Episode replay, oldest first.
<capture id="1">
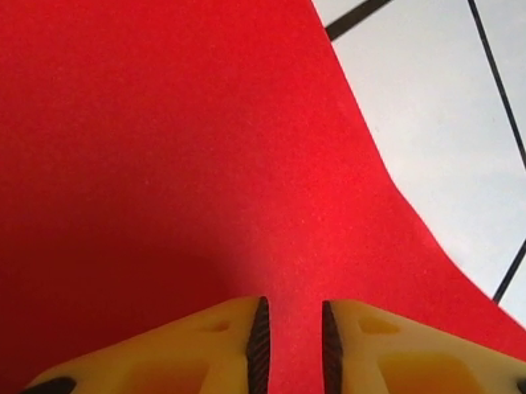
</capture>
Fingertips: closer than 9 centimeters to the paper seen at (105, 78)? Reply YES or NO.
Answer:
YES
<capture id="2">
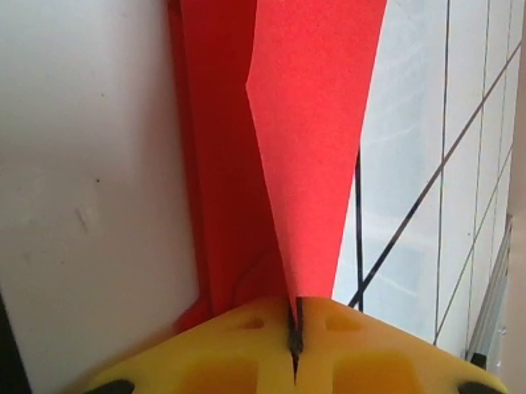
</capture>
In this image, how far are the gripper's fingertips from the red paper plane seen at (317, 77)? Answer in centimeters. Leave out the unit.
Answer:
4.7
